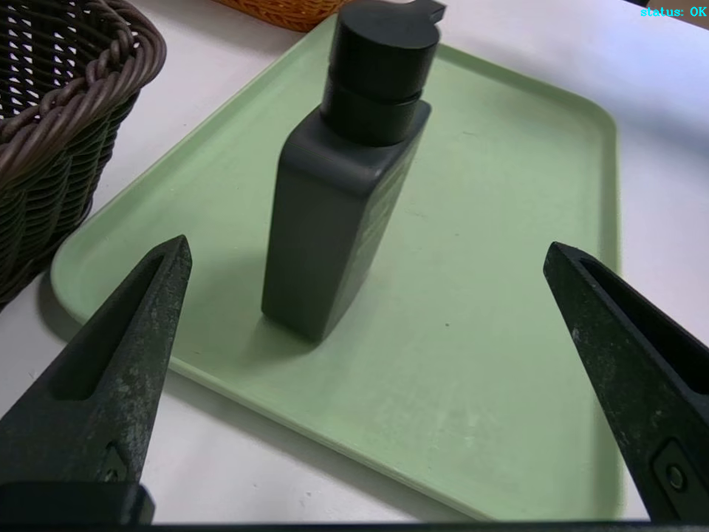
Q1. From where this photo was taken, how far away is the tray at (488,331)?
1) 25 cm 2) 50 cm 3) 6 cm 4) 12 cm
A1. 1

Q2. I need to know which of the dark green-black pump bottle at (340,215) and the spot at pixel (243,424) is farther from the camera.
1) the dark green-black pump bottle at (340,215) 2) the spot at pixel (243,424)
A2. 2

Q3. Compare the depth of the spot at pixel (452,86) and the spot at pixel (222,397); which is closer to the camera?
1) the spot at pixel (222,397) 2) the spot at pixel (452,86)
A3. 1

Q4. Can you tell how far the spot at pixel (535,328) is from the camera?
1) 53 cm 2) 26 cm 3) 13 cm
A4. 2

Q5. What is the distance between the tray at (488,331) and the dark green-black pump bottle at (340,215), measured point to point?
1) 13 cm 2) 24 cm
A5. 1

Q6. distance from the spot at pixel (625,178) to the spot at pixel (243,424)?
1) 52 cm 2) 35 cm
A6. 2

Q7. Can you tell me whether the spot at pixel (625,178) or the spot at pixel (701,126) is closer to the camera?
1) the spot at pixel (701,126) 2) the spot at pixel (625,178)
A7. 2

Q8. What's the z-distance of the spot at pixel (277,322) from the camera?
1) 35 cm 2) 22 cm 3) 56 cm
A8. 2

